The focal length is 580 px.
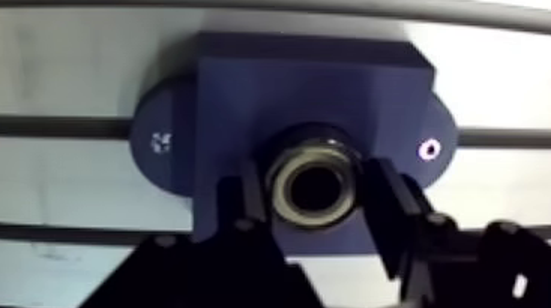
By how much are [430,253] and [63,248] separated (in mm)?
159

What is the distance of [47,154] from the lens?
202mm

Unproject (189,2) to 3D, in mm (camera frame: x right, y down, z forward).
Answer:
(-28, -50, 185)

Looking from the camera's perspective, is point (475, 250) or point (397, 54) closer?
point (475, 250)

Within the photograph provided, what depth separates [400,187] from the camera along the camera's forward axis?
0.16m

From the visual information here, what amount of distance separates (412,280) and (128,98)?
0.373 ft

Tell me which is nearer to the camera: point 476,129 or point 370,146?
point 370,146

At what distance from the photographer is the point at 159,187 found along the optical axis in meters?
0.20

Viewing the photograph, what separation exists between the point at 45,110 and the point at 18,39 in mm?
28

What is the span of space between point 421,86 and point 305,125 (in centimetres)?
3.9

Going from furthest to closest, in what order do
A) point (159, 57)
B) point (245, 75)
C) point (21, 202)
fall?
point (21, 202)
point (159, 57)
point (245, 75)

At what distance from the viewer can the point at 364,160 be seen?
0.18m

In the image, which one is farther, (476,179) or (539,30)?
(476,179)

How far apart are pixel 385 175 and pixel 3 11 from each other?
133 millimetres

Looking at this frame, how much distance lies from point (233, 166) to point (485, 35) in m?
0.10

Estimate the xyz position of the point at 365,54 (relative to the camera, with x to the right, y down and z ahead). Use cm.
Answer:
(2.9, -3.1, 17.9)

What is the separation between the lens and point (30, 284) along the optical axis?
0.767ft

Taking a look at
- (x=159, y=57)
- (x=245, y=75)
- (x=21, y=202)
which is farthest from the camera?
(x=21, y=202)

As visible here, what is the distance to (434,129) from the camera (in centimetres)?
20.6

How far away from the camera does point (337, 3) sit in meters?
0.19

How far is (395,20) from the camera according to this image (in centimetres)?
19.2

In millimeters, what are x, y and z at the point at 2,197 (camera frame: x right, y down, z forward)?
(-107, 18, 210)

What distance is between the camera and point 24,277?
0.760 ft
